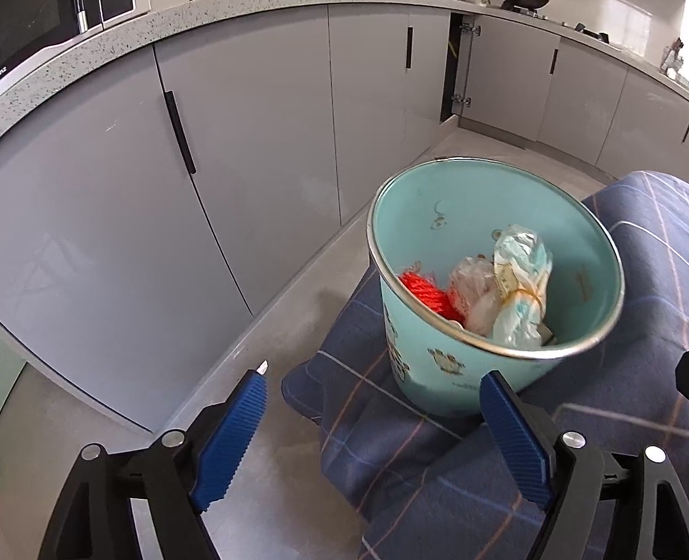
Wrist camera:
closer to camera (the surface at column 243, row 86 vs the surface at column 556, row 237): The surface at column 556, row 237.
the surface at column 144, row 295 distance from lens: 481 mm.
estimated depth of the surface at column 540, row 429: 66 mm.
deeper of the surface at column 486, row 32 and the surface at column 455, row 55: The surface at column 455, row 55.
